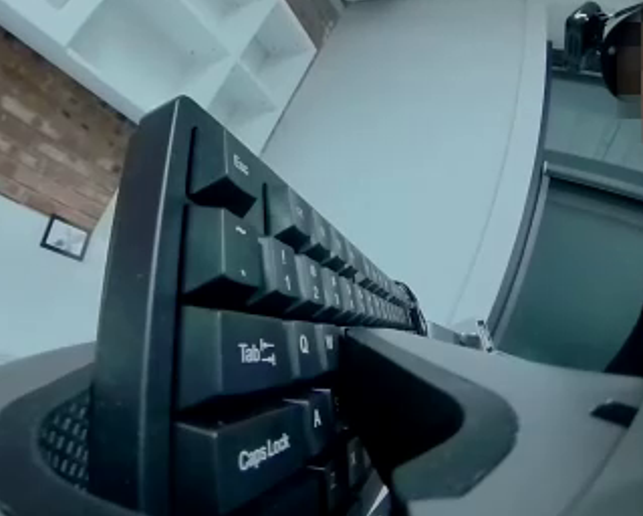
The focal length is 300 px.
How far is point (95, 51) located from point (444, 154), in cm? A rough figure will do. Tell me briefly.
The 3D distance between point (95, 51) and point (444, 154) comes to 127 cm.

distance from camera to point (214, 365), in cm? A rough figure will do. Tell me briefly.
The distance between the lens and point (214, 365) is 7 cm.

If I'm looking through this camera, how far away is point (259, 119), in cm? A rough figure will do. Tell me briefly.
In camera coordinates, point (259, 119) has a depth of 105 cm.

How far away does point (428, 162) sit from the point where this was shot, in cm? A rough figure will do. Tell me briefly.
The camera sees point (428, 162) at a depth of 112 cm.

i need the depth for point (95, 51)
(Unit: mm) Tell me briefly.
From where the picture was taken, point (95, 51) is about 604 mm away.

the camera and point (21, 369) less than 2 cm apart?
No.

